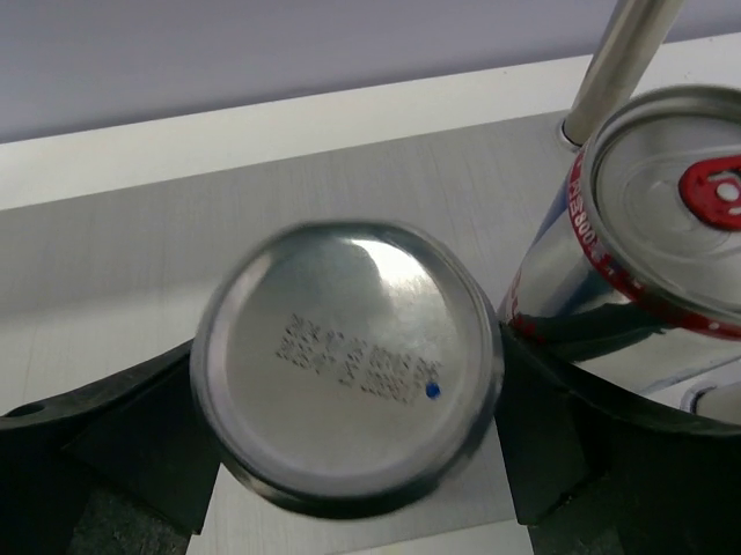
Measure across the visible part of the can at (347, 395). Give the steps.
Real size ≈ 4.9 cm
Endpoints: (347, 222), (347, 517)
Size in pixels = 517 - 222 = 295 px
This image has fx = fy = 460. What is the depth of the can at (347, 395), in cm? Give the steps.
Distance = focal length · real size / size in pixels = 460 · 4.9 / 295 = 7.6 cm
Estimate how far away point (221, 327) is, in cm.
7.7
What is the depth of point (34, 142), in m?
0.35
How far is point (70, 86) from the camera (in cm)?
32.6
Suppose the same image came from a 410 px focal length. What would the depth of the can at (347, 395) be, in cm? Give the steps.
Distance = focal length · real size / size in pixels = 410 · 4.9 / 295 = 6.8 cm
